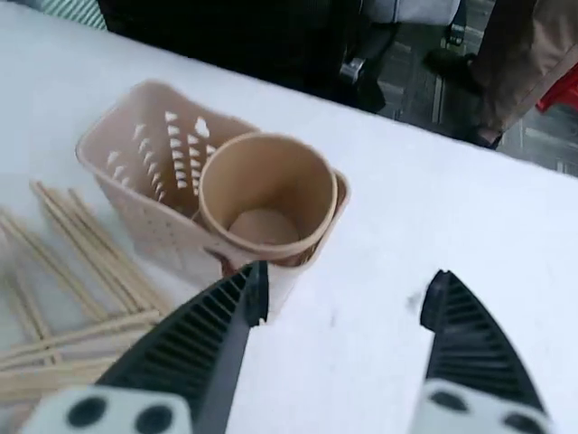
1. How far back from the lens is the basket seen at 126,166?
That's 10.9 in.
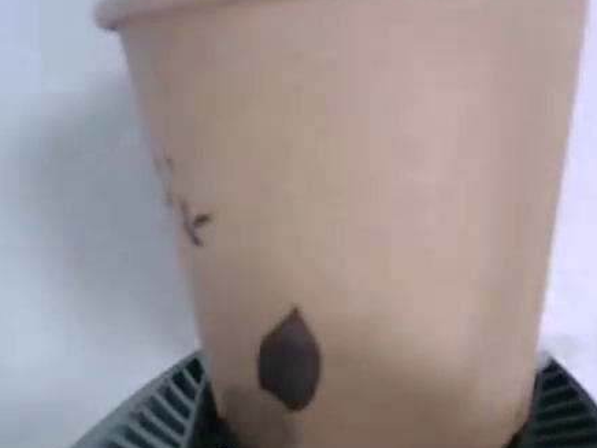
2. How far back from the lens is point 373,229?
That's 2.8 in.
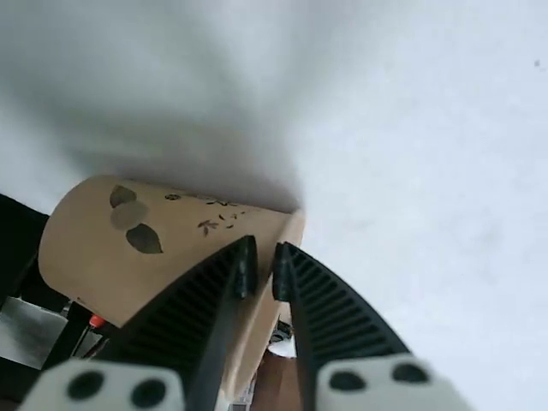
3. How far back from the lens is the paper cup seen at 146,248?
That's 5.7 in.
